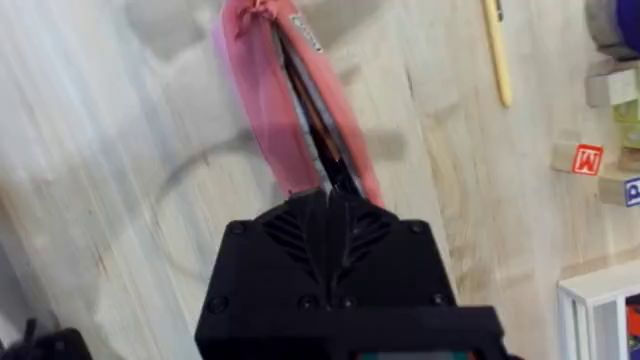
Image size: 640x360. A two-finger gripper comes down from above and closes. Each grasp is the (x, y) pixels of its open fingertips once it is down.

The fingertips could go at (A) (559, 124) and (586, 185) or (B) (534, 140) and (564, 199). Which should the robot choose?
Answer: A

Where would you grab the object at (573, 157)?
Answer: [[558, 138], [578, 178]]

